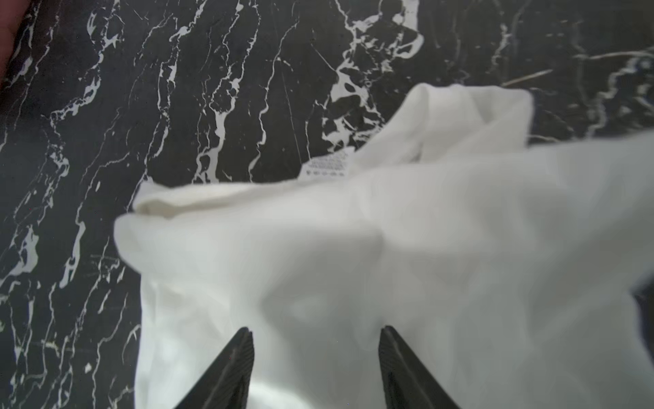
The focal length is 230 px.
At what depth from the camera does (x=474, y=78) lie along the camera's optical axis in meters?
0.15

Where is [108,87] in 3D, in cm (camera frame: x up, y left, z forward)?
(10.6, 19.8, 21.6)

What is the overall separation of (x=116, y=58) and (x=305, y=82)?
0.638ft

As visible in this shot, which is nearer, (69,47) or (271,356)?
(271,356)

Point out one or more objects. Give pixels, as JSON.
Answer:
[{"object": "white cloth", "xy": [354, 247]}]

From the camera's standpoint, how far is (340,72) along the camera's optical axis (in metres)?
0.17

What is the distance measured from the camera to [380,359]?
94 mm

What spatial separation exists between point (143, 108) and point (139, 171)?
0.06 meters

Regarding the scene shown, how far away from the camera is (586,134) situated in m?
0.14

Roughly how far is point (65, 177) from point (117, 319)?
0.441 feet

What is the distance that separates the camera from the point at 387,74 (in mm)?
166

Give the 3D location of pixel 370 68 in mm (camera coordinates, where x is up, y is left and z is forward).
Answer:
(96, -40, 169)

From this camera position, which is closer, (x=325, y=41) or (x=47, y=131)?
(x=325, y=41)

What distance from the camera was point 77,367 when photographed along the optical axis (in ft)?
0.57

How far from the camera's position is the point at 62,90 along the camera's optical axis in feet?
0.74

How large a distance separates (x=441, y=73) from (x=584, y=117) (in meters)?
0.09

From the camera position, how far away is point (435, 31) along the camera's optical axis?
16.5 centimetres

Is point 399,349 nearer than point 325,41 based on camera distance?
Yes
